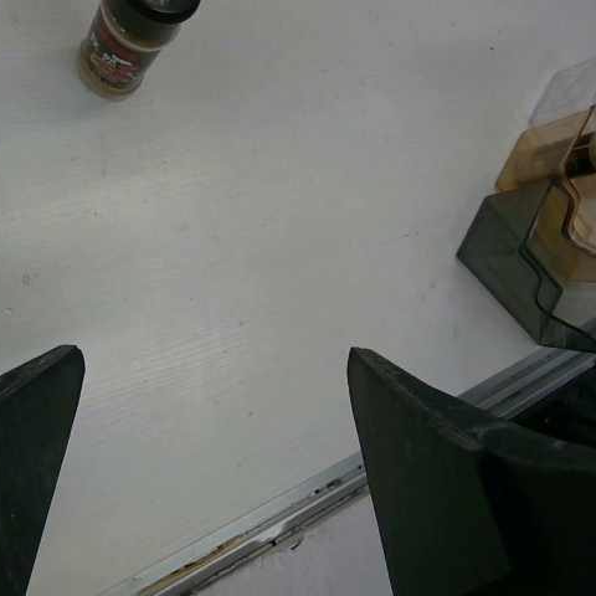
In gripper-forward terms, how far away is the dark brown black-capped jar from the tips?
about 16 cm
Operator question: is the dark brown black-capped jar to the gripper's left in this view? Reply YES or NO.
YES
